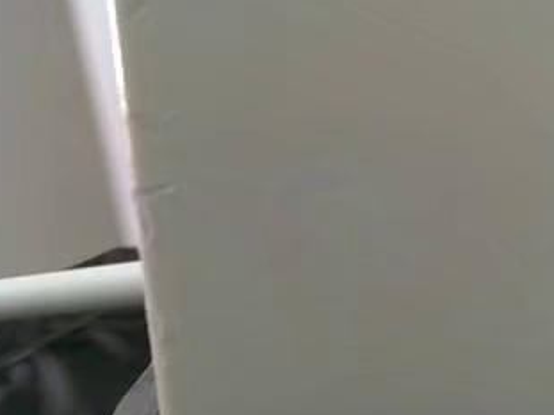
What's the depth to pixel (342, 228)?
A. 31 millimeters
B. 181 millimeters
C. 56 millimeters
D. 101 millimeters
C
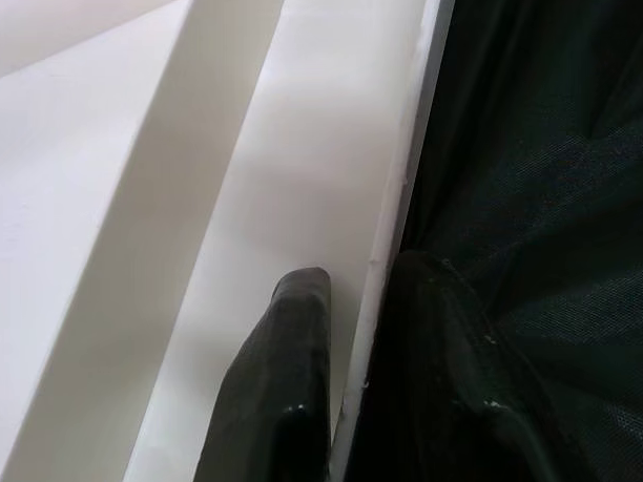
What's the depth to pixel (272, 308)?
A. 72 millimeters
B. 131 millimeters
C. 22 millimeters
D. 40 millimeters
A
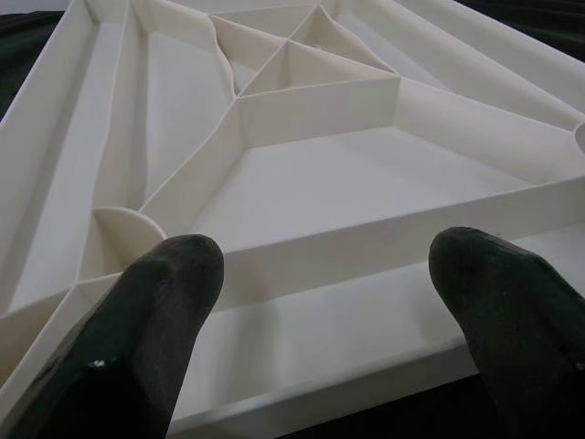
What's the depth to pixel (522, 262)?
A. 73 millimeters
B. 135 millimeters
A
